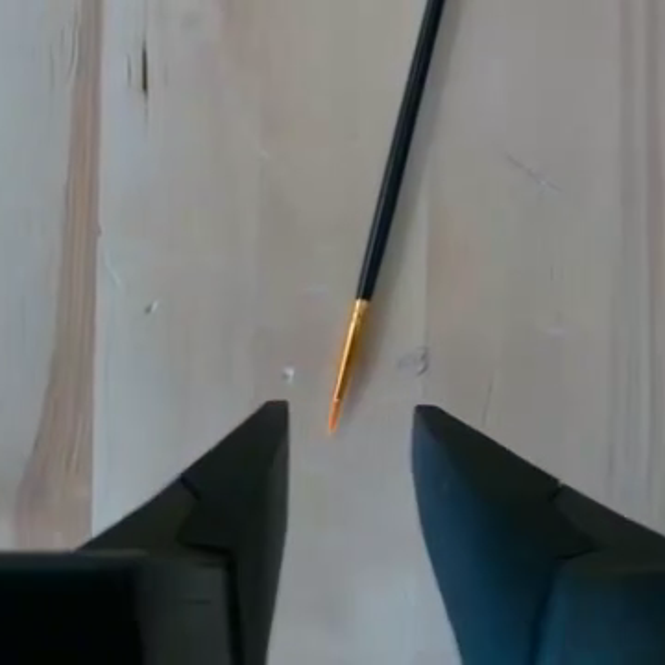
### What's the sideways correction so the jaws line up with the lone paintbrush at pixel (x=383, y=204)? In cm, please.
Maybe 1.0 cm to the right.

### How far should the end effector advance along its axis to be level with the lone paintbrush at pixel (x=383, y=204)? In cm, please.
About 5.6 cm, forward only.

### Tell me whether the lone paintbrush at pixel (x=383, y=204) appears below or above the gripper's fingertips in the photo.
In the photo, the lone paintbrush at pixel (x=383, y=204) is above the gripper's fingertips.

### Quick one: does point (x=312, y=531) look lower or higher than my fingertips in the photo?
Point (x=312, y=531) is lower in the photo.

